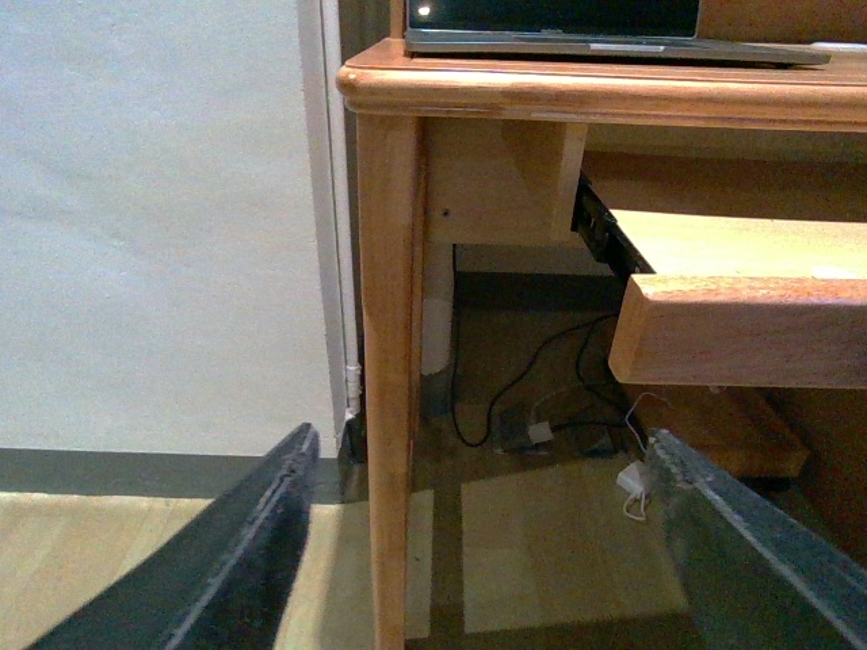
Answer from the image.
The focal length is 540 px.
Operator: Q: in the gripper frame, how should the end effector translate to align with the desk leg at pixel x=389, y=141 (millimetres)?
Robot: 36 left / 3 up
